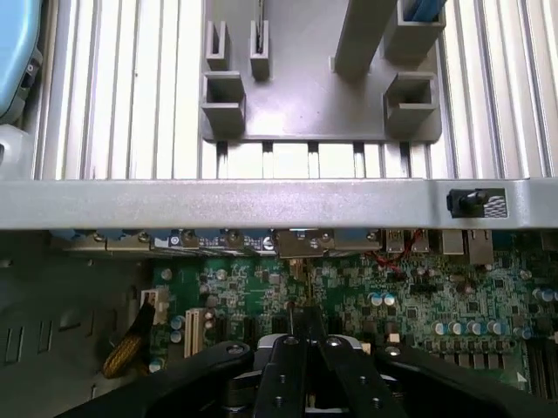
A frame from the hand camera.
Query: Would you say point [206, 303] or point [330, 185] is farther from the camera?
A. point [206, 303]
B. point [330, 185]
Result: A.
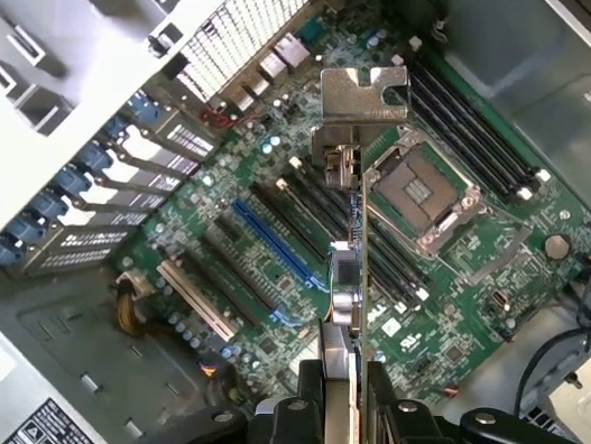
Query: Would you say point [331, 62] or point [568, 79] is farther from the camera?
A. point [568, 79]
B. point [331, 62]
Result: B.
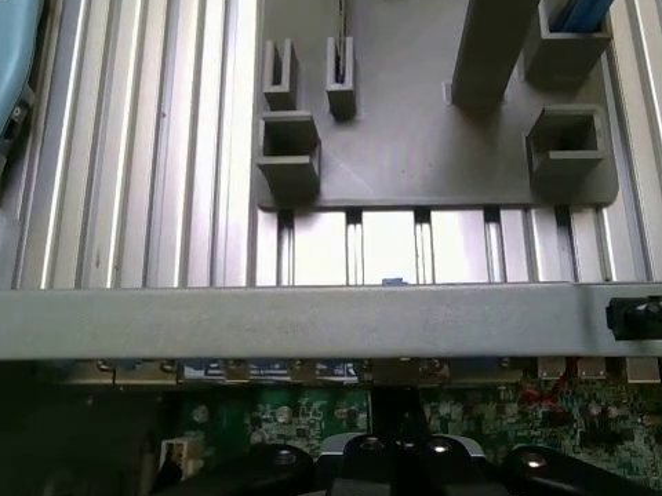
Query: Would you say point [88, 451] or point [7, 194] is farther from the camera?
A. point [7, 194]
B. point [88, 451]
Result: A.
